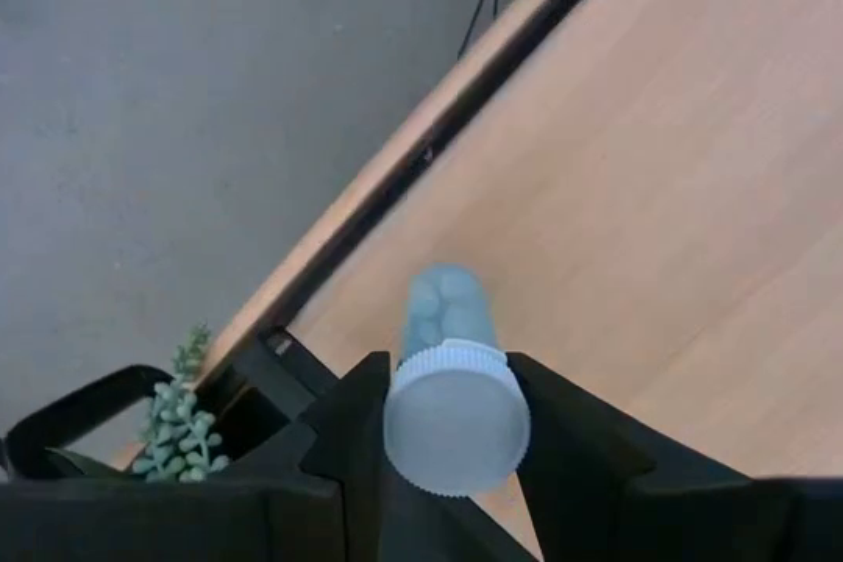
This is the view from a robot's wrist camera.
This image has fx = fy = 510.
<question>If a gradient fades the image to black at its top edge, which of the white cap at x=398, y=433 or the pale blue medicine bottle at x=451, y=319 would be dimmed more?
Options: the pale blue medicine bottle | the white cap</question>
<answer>the pale blue medicine bottle</answer>
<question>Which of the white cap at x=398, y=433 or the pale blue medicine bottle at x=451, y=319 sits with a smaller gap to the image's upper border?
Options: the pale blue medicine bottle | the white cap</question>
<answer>the pale blue medicine bottle</answer>
